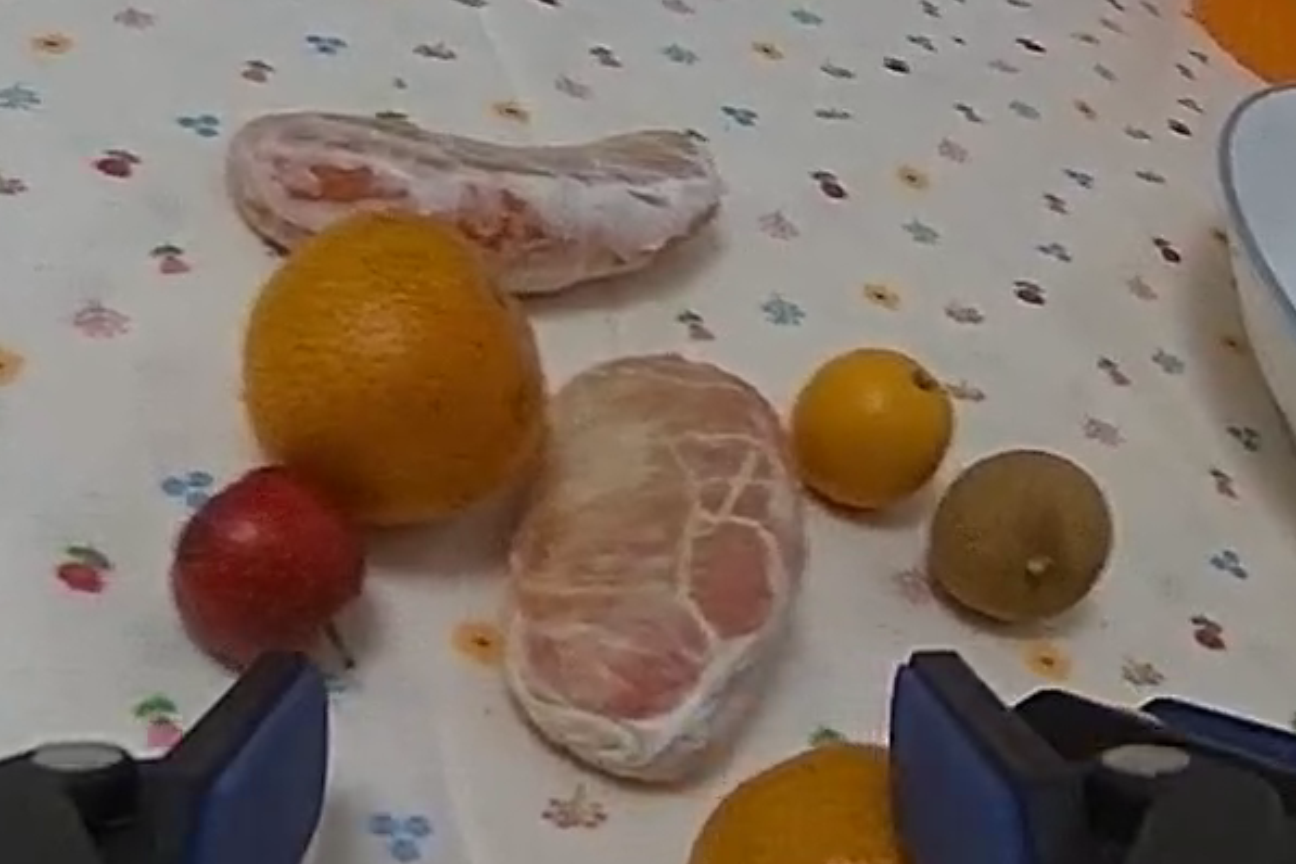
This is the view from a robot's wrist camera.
Which way should the wrist camera pan, left or right, to push the larger orange at (398, 396) out of the image soonest? Format: JSON
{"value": "right"}
The larger orange at (398, 396) gets reached by a sideways scan starting at the image centre if the scan goes which way, right or left? Format: JSON
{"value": "left"}
If the red fruit at (265, 554) gets towed away from the middle of the image, which side goes last, right or left? Format: JSON
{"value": "right"}
